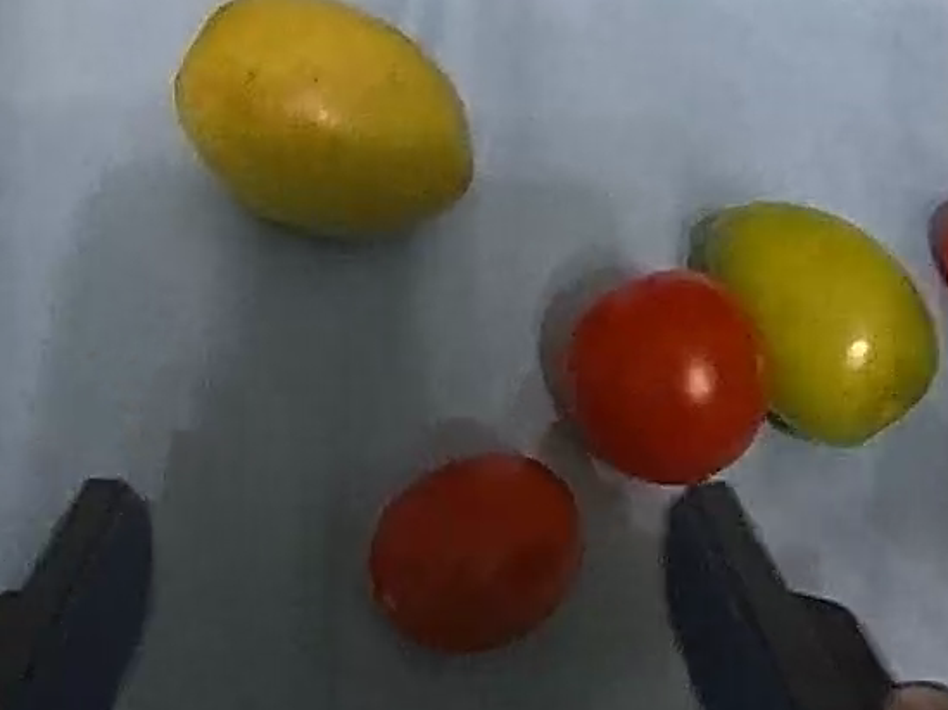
To pick up the tomato at (x=474, y=558), how wide is it across, in cm? Digits only. 2.8
